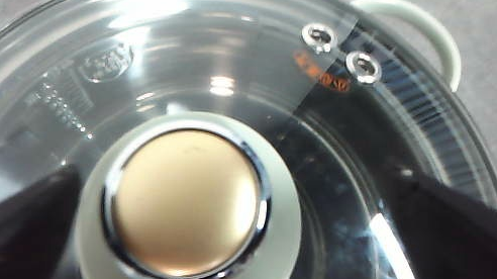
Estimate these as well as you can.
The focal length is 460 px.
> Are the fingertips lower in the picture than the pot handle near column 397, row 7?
Yes.
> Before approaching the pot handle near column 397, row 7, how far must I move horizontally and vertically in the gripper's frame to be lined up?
Right: 8.6 cm / up: 2.5 cm.
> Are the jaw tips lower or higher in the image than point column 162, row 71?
Lower.
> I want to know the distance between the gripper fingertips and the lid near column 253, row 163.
0.8 cm.
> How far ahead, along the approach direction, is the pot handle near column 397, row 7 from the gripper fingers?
12.4 cm.
